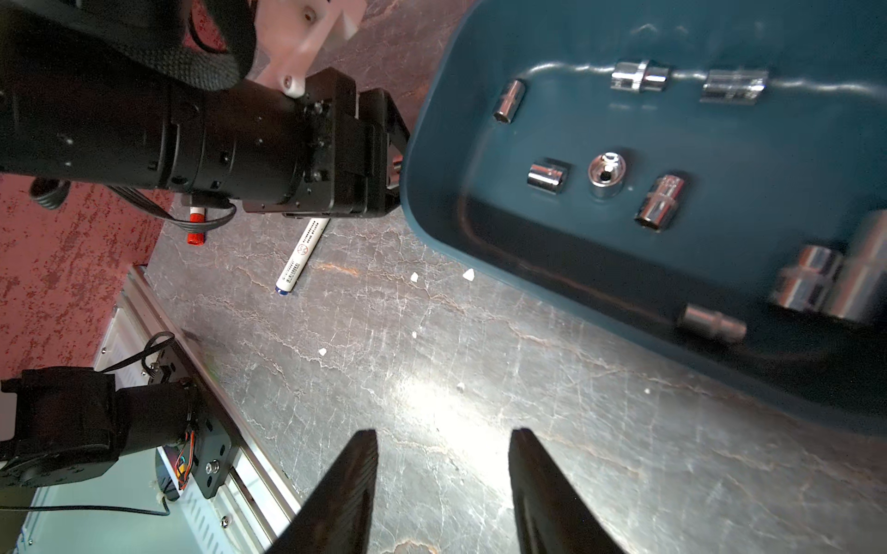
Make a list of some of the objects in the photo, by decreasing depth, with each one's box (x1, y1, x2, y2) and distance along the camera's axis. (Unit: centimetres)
white marker: [275, 218, 329, 295], 31.0 cm
silver metal socket: [493, 79, 526, 124], 23.0 cm
silver metal socket: [527, 158, 568, 193], 20.9 cm
blue plastic bin: [401, 0, 887, 434], 18.9 cm
silver metal socket: [588, 152, 627, 199], 18.9 cm
silver metal socket: [611, 60, 670, 93], 18.9 cm
silver metal socket: [635, 175, 686, 231], 17.5 cm
silver metal socket: [700, 69, 769, 105], 16.3 cm
silver metal socket: [676, 304, 747, 344], 15.6 cm

